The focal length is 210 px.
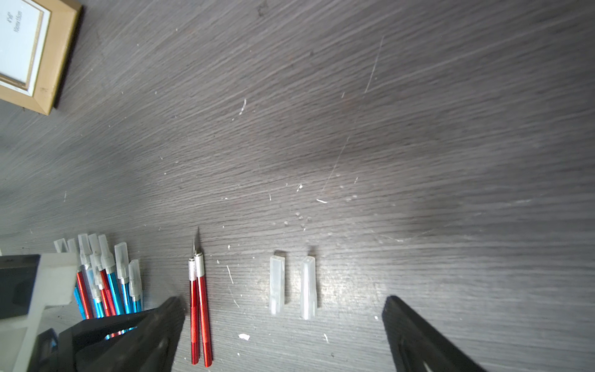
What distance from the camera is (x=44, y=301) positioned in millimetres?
141

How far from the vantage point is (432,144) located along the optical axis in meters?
0.112

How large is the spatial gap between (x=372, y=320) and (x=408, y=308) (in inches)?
2.85

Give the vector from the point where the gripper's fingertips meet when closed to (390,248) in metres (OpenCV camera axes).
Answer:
(0.063, -0.015, 0.035)

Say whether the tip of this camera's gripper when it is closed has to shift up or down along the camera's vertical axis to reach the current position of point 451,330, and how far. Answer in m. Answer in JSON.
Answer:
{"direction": "down", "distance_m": 0.027}

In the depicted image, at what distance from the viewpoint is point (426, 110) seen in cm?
11.1

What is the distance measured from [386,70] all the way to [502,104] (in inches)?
2.20

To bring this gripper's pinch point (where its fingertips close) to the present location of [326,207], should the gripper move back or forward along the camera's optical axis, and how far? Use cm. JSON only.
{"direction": "forward", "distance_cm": 4.9}

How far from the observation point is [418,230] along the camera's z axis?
0.122m

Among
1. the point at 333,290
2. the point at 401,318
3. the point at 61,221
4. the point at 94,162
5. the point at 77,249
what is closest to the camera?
the point at 401,318

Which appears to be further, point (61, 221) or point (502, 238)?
point (61, 221)

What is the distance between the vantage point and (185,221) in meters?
0.212

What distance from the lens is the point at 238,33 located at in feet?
0.501

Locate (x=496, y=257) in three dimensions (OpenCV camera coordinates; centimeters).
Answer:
(10.8, 3.4, 10.8)

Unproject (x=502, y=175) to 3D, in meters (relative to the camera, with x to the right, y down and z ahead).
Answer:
(0.106, -0.005, 0.102)

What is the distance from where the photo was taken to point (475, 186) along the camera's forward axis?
4.22 inches

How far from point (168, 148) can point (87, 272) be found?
24.1 cm

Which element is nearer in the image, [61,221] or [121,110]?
[121,110]

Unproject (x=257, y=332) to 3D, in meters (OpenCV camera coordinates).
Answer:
(-0.027, 0.124, 0.192)

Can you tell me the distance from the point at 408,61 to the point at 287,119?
0.251 feet

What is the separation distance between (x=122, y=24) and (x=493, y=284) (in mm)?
351

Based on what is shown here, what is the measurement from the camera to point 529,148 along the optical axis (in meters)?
0.097

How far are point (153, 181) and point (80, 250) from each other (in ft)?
0.646

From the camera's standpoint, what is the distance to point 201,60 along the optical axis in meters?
0.171

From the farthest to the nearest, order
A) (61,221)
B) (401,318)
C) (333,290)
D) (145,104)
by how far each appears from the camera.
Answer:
(61,221) → (145,104) → (333,290) → (401,318)

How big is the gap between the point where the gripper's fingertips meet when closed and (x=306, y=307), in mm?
65

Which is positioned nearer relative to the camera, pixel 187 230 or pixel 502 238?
pixel 502 238
